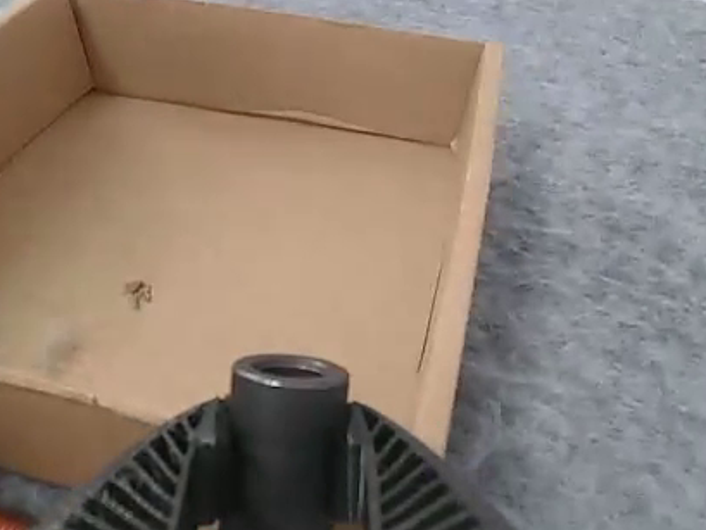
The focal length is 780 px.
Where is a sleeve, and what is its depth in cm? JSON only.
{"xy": [282, 511], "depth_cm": 11.2}
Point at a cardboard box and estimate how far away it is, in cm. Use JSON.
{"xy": [280, 71], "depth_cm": 26.2}
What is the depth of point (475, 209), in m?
0.176
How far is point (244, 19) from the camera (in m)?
0.254
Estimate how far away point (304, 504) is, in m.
0.112
